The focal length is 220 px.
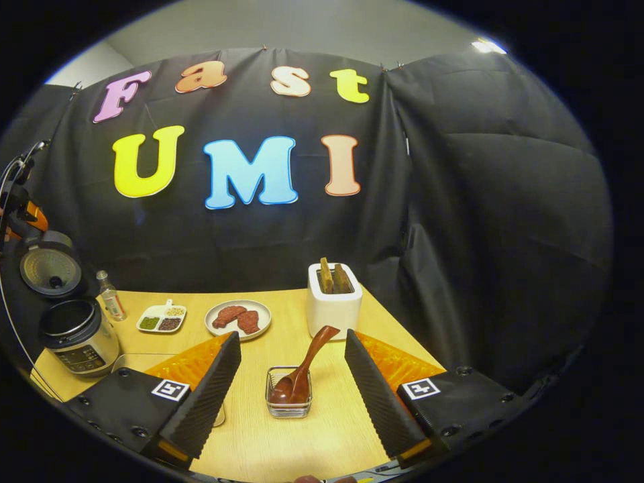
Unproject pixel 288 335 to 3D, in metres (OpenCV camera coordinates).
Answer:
(-0.081, 0.284, 0.514)

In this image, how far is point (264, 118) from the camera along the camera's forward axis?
0.696 metres

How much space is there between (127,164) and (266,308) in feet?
2.658

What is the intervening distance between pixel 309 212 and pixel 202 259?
0.474 meters

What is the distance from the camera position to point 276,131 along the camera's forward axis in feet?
2.387

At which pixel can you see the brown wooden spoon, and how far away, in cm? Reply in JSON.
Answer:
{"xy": [300, 371], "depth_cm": 28.7}

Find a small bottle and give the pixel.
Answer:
(111, 305)

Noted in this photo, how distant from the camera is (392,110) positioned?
892 millimetres

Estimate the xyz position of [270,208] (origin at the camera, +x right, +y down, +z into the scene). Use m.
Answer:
(-0.191, -0.140, 0.784)

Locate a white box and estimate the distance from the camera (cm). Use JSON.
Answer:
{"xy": [334, 305], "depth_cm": 46.2}

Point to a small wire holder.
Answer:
(289,402)

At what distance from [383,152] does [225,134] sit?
0.692 meters

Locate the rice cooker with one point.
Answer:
[78,339]

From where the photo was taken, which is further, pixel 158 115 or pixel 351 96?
pixel 351 96

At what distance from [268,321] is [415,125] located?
1131 mm

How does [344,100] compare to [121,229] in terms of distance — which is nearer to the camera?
[121,229]

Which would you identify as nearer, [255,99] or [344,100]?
[255,99]

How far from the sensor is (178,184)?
630mm

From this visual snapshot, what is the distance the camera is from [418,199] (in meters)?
0.924

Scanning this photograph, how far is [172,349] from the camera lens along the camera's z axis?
0.385 m

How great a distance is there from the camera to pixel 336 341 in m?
0.494

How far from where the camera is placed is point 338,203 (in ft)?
2.905

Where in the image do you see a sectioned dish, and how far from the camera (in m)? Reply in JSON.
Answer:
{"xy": [162, 318], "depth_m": 0.483}
